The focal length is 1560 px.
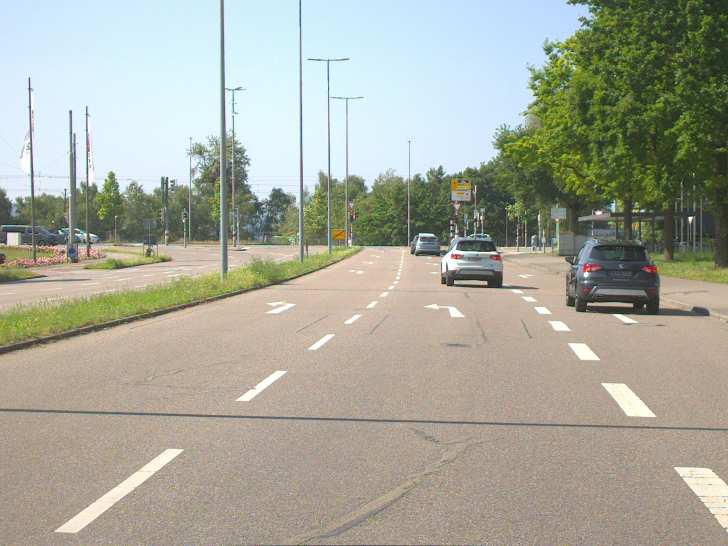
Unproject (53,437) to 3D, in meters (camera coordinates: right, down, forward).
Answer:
(-2.26, 1.19, 11.31)

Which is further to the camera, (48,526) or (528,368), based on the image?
(528,368)

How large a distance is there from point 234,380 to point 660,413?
4413 millimetres

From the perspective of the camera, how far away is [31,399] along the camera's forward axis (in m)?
13.7

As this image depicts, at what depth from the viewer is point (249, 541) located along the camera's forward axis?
7820 millimetres

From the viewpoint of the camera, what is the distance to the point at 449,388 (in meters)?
15.5

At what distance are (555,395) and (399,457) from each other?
177 inches

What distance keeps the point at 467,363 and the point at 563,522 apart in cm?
1000

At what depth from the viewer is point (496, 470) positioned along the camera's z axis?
10246mm

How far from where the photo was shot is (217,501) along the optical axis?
8859mm

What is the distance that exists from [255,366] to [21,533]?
964cm

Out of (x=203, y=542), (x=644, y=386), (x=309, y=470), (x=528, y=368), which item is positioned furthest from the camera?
(x=528, y=368)

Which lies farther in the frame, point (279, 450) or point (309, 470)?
point (279, 450)

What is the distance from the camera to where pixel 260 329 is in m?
23.4

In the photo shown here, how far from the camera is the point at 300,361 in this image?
18.1m

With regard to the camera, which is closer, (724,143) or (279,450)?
(279,450)

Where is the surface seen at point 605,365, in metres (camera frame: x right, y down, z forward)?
(2.89, 1.09, 18.70)

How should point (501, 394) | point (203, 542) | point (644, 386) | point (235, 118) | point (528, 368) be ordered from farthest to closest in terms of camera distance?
1. point (235, 118)
2. point (528, 368)
3. point (644, 386)
4. point (501, 394)
5. point (203, 542)

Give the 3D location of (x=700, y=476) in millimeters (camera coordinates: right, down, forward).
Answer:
(2202, 1320, 10229)

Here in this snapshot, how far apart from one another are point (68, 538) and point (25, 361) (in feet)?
32.4

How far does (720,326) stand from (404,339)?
25.4 ft

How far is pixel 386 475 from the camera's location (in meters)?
9.96

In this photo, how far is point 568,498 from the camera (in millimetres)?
9227
